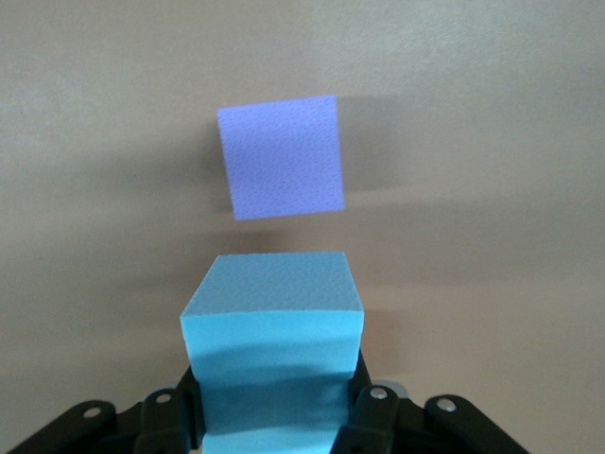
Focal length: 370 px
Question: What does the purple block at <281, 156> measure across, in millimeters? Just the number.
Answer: 59

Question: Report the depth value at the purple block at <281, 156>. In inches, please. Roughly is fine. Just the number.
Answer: 7

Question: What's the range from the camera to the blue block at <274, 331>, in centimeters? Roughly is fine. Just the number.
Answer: 12

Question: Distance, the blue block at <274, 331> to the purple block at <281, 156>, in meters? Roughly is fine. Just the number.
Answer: 0.10

